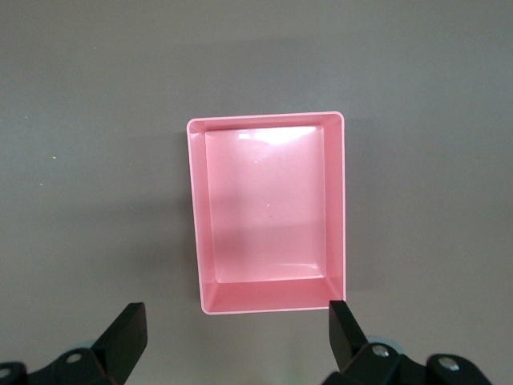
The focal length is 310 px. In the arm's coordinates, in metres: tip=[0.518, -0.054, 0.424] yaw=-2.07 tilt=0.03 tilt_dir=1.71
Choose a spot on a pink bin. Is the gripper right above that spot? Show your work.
Pink bin: at (268, 172)
Spot straight below the gripper: (254, 195)
Offset right in the image: about 0.025 m
Offset up in the image: about 0.044 m
Image right, in the arm's axes = (cos(yaw), sin(yaw)) = (cos(-2.07), sin(-2.07)) = (-0.479, -0.878)
Image up, in the arm's axes = (-sin(yaw), cos(yaw)) = (0.878, -0.479)
Move = offset right * image right + offset up * image up = 0.025 * (-0.479, -0.878) + 0.044 * (0.878, -0.479) = (0.027, -0.043) m
Goal = tip + move = (0.518, -0.054) + (0.027, -0.043) = (0.545, -0.097) m
Distance to move = sqrt(0.027^2 + (-0.043)^2) = 0.051 m
Lined up (within 0.02 m)? 0.051 >= 0.02, so no
